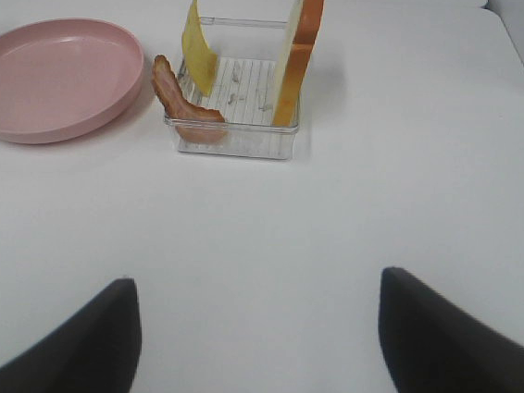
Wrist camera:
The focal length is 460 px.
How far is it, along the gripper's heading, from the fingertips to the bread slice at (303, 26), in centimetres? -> 33.3 cm
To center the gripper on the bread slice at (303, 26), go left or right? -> Right
